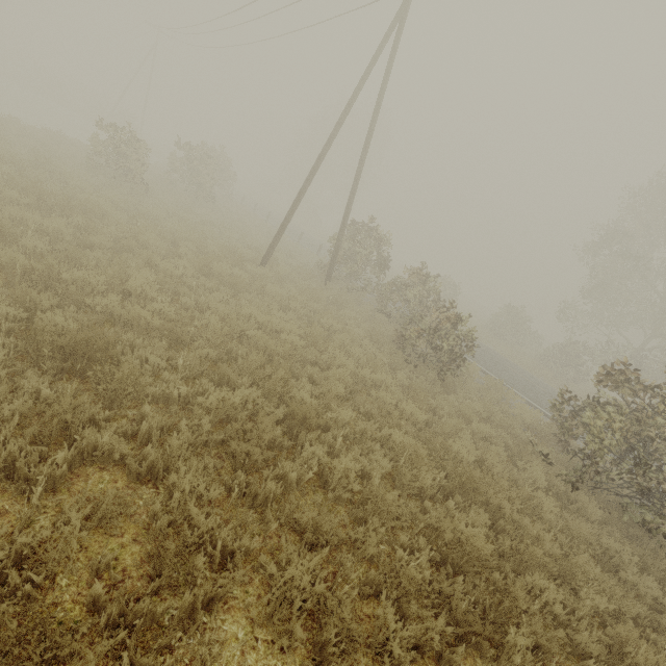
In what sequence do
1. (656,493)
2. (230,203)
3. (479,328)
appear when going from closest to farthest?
1. (656,493)
2. (230,203)
3. (479,328)

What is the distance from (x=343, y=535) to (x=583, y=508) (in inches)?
240

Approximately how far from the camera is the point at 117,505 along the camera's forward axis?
3283mm

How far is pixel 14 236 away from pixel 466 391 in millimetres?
11980

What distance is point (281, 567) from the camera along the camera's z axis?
3330 mm

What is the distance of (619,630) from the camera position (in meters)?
4.18

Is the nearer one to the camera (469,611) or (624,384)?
(469,611)

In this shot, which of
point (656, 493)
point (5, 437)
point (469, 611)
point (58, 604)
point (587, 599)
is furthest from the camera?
point (656, 493)

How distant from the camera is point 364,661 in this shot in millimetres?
3141

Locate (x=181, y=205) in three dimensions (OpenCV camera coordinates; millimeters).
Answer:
(-7566, -6370, 16641)

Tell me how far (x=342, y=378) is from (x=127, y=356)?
4.03 meters

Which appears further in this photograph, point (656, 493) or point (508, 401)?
point (508, 401)

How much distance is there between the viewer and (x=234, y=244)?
45.0ft

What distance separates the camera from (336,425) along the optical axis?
6.06 m

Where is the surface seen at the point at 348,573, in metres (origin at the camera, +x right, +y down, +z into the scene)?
(0.17, 2.73, 3.77)

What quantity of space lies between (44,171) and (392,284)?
13.7m

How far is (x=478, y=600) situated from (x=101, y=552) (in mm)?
4181

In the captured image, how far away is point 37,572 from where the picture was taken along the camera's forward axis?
99.7 inches

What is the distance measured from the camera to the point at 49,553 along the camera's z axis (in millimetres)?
2793

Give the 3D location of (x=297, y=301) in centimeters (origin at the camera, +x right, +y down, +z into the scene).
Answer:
(-113, -99, 1044)

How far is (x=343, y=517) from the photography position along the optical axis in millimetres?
4469

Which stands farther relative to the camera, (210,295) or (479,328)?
(479,328)
